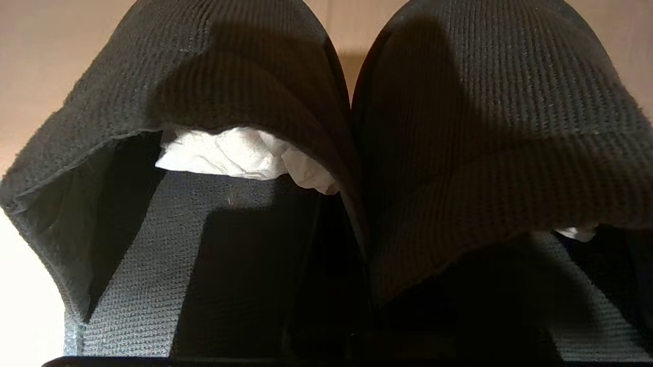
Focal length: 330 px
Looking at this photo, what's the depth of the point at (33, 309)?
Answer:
28.7 centimetres, roughly.
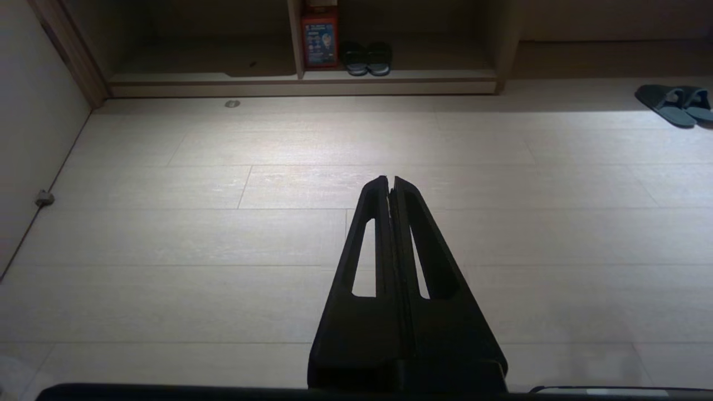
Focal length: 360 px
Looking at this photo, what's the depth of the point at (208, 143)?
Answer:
126.7 centimetres, roughly.
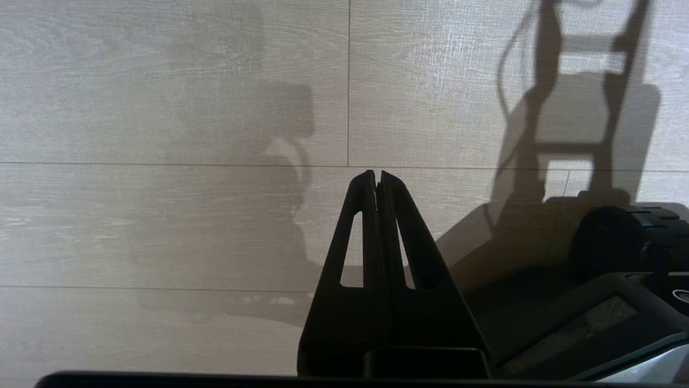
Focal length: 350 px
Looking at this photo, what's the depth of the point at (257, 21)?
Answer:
38.3 centimetres, roughly.
